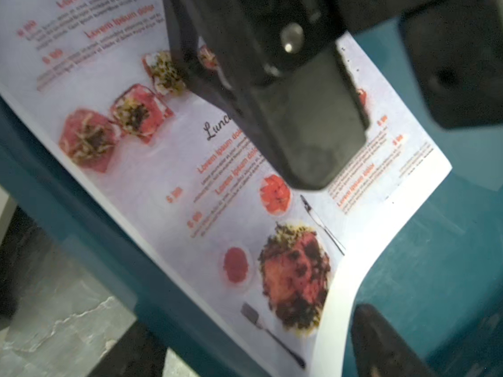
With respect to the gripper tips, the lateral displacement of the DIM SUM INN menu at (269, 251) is 7 mm to the right.
